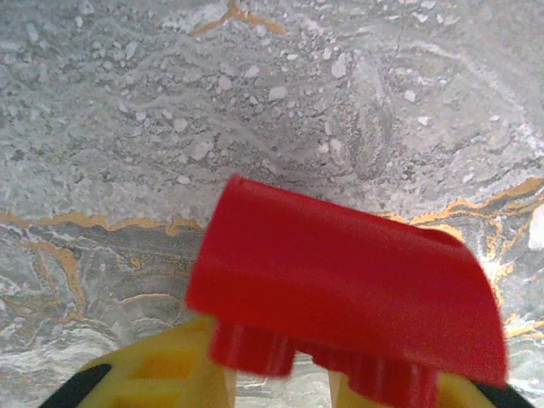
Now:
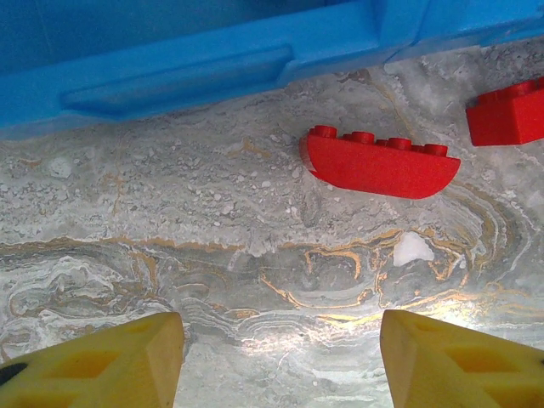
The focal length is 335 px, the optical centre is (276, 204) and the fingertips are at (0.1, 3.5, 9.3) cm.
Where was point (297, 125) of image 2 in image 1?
out of view
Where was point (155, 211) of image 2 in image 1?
[61, 159]
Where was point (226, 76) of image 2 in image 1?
out of view
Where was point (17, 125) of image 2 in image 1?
out of view
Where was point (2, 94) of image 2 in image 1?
out of view
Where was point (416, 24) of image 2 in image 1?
out of view
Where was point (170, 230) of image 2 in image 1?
[94, 197]
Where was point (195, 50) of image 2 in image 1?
out of view
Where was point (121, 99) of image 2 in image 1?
out of view
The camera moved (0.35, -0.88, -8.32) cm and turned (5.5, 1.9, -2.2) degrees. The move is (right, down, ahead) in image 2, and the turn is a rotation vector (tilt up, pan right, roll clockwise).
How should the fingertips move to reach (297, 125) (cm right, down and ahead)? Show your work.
Match in image 1: out of view, so can't triangulate
Estimated depth ≈ 16.1 cm
Right of the camera = (x - centre x) · depth / focal length = (297 - 276) · 16.1 / 335 = 1.0 cm
Down from the camera = (y - centre y) · depth / focal length = (125 - 204) · 16.1 / 335 = -3.8 cm
From the fingertips = (right, down, depth) - fingertips = (1.0, -3.8, 16.1) - (0.1, 3.5, 9.3) = (0.9, -7.3, 6.8) cm
Between the fingers? no
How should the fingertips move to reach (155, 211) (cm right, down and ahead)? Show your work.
Match in image 1: (61, 159)
Lens distortion: small
Without the rotation = (61, 159) rotated by (-5.5, -1.9, 2.2) degrees = (48, 182)
Disparity in x = 48 - 155 = -107 px
Pixels from centre = 48 - 276 = -228 px
Depth = (focal length · move right - pixels from centre · move ahead) / disparity = (335 · 0.35 - (-228) · (-8.32)) / (-107) = (117.25 - 1896.96) / (-107) = -1779.71 / (-107) = 16.6 cm
Right of the camera = (x - centre x) · depth / focal length = (155 - 276) · 16.6 / 335 = -6.0 cm
Down from the camera = (y - centre y) · depth / focal length = (211 - 204) · 16.6 / 335 = 0.3 cm
From the fingertips = (right, down, depth) - fingertips = (-6.0, 0.3, 16.6) - (0.1, 3.5, 9.3) = (-6.1, -3.2, 7.3) cm
Between the fingers? no
